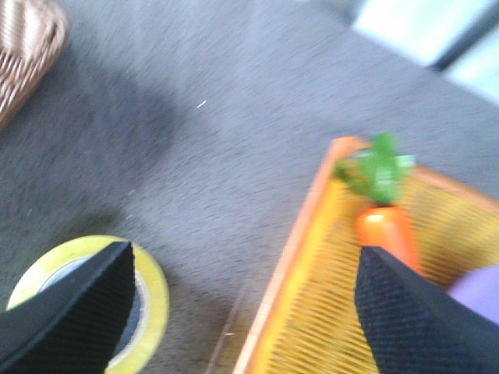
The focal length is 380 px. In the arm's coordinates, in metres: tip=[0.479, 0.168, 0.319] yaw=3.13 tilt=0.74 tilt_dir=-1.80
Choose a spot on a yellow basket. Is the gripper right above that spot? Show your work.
Yellow basket: at (306, 331)
Spot straight below the gripper: (202, 309)
Error right in the image ≈ 0.091 m
Error up in the image ≈ -0.020 m
Image right, in the arm's axes = (cos(yaw), sin(yaw)) = (cos(3.13), sin(3.13)) = (-1.000, 0.012)
Image up, in the arm's axes = (-sin(yaw), cos(yaw)) = (-0.012, -1.000)
Move = error right × image right + error up × image up = 0.091 × (-1.000, 0.012) + (-0.020) × (-0.012, -1.000) = (-0.091, 0.021) m
Goal = tip + move = (0.479, 0.168) + (-0.091, 0.021) = (0.388, 0.189) m
Length of the move = √((-0.091)² + 0.021²) = 0.093 m
Lined up (within 0.02 m)? 0.093 ≥ 0.02, so no
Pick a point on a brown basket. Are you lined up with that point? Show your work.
Brown basket: at (33, 25)
Spot straight below the gripper: (202, 309)
Error right in the image ≈ -0.167 m
Error up in the image ≈ 0.251 m
Image right, in the arm's axes = (cos(yaw), sin(yaw)) = (cos(3.13), sin(3.13)) = (-1.000, 0.012)
Image up, in the arm's axes = (-sin(yaw), cos(yaw)) = (-0.012, -1.000)
Move = error right × image right + error up × image up = -0.167 × (-1.000, 0.012) + 0.251 × (-0.012, -1.000) = (0.164, -0.253) m
Goal = tip + move = (0.479, 0.168) + (0.164, -0.253) = (0.643, -0.085) m
Length of the move = √(0.164² + (-0.253)²) = 0.302 m
Lined up (within 0.02 m)? 0.302 ≥ 0.02, so no
